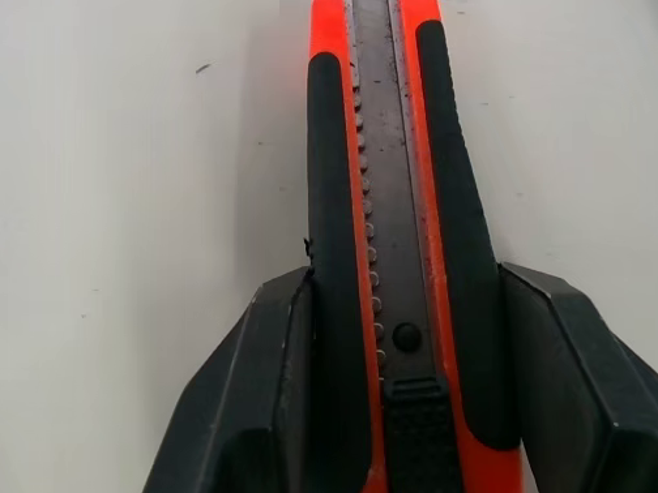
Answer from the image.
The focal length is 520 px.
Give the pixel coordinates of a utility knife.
(396, 269)
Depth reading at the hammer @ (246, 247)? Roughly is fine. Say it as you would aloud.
Hammer not found.
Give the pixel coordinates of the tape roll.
No tape roll visible.
